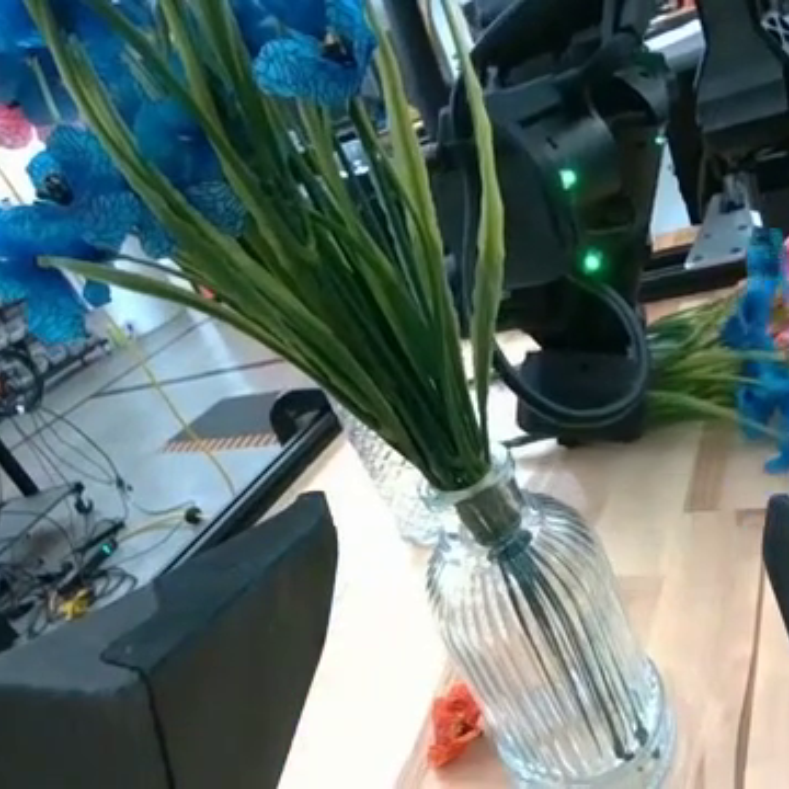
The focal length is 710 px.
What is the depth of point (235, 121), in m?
0.164
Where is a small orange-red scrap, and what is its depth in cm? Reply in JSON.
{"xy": [454, 717], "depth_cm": 28.5}
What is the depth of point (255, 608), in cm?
7.7
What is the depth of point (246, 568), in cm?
7.8
